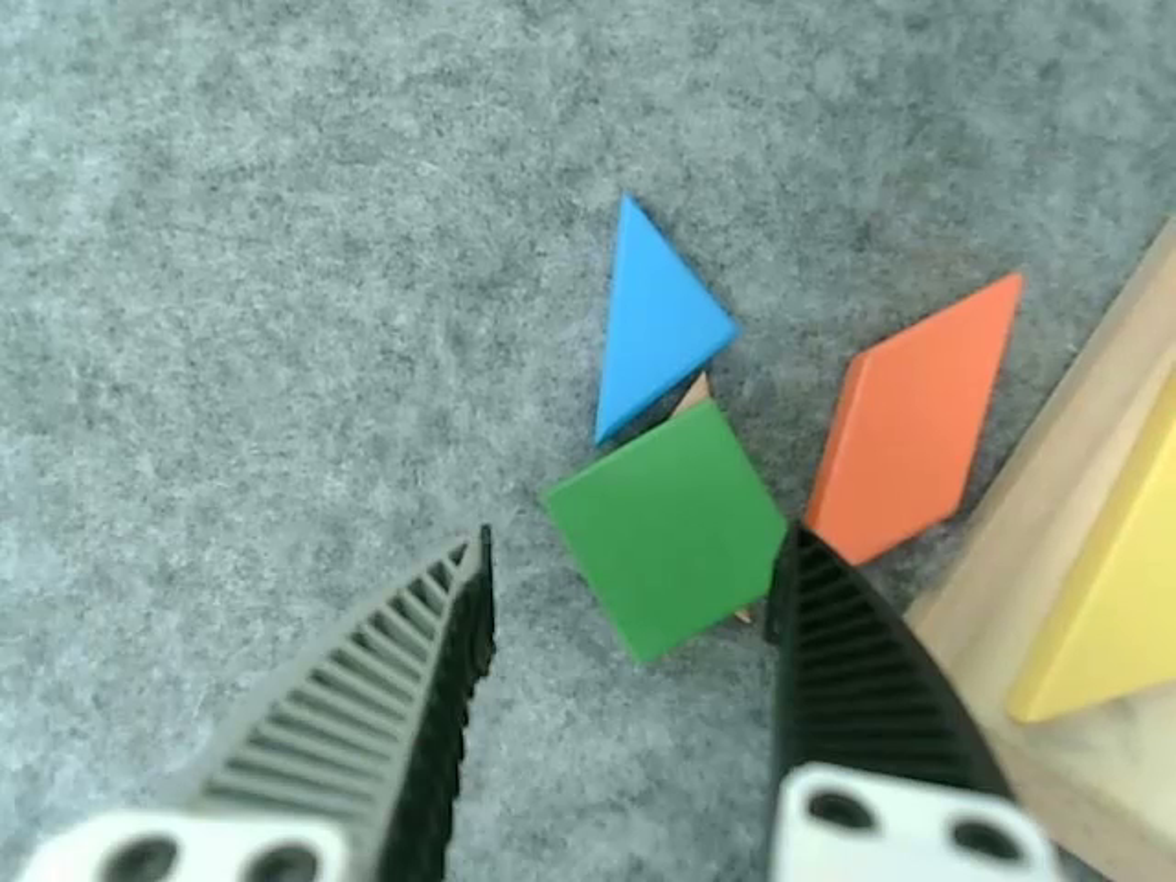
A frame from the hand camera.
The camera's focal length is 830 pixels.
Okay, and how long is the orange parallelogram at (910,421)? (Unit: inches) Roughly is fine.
2
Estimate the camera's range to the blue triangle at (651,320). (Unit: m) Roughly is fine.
0.14
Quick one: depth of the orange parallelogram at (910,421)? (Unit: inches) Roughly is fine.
6
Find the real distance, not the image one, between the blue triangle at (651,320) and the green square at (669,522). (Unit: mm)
34
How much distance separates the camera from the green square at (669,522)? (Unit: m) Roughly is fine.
0.13
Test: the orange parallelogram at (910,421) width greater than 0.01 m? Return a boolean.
True
